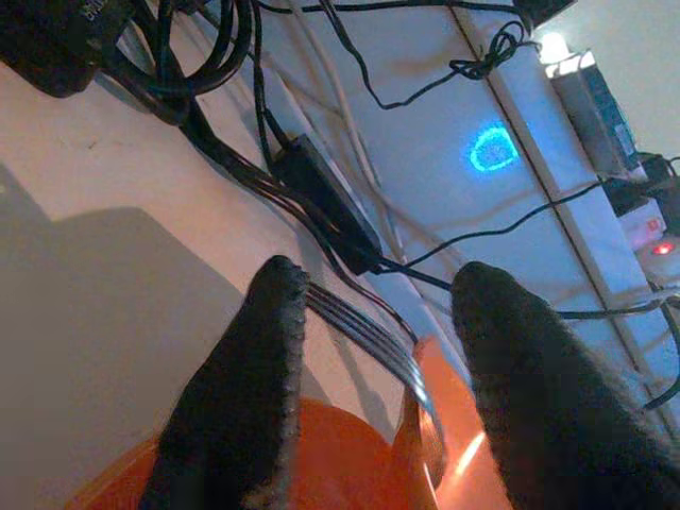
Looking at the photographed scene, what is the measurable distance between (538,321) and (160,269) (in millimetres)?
121

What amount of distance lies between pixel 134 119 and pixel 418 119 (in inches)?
10.48

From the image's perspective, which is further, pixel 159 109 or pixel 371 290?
pixel 371 290

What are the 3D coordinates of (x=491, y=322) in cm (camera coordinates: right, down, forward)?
(2.8, 1.3, 8.2)

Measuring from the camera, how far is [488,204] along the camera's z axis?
40.9 centimetres

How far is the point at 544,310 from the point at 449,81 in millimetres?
343

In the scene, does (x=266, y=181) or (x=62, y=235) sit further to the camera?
(x=266, y=181)

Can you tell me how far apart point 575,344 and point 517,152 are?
36.2cm

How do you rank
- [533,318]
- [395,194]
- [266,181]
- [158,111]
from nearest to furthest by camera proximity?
[533,318] → [158,111] → [266,181] → [395,194]

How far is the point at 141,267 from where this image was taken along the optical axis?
14.0 centimetres

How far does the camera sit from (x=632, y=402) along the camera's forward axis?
61mm

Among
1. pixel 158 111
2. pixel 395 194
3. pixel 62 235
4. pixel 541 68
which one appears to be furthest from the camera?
pixel 395 194

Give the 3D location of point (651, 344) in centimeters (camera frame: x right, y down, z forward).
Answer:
(30.9, 9.2, 42.6)

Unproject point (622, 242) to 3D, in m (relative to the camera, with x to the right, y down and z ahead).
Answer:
(0.261, -0.010, 0.399)

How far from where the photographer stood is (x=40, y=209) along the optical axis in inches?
4.56

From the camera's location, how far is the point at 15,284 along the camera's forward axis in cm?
9.9

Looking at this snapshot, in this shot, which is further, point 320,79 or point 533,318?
point 320,79

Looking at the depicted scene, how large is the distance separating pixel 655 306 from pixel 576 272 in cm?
7.8

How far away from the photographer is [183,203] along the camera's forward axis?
0.19 meters

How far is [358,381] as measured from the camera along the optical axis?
26.9cm

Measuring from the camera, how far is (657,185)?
0.46 meters

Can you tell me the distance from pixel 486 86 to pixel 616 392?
0.36 meters

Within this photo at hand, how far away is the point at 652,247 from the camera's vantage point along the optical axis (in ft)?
1.47
